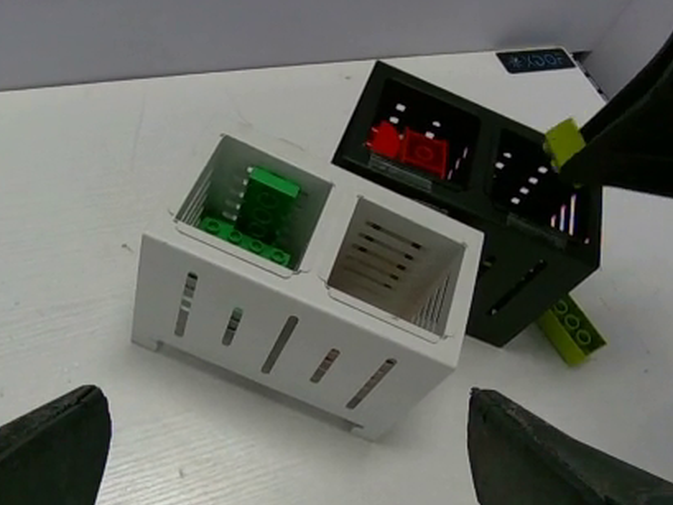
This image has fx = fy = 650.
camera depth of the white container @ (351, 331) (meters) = 0.364
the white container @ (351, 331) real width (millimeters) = 184
